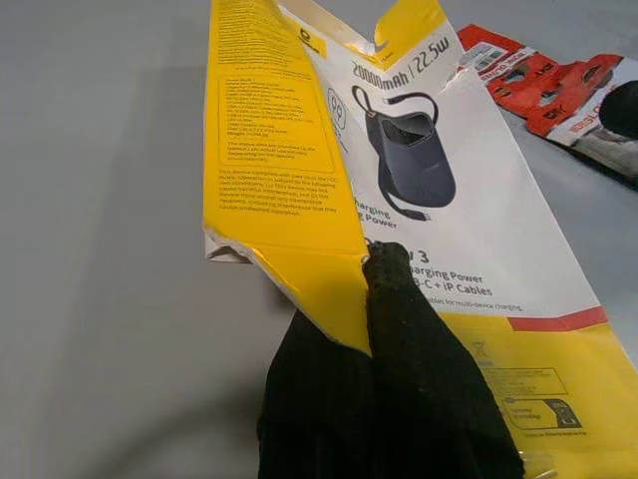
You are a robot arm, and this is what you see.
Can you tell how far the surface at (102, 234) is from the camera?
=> 15.7 cm
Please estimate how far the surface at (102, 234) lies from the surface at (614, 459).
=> 17.3 cm
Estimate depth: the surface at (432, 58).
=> 19.3 cm
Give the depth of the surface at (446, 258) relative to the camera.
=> 13.2 cm
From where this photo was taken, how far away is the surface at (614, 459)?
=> 9.1 cm
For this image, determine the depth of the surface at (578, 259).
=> 15.5 cm
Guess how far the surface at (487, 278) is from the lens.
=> 13.2 cm
